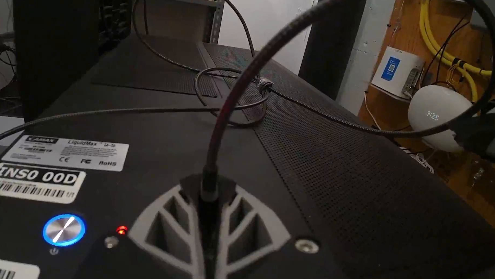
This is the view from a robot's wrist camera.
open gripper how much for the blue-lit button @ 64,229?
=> I'd put it at 18 mm.
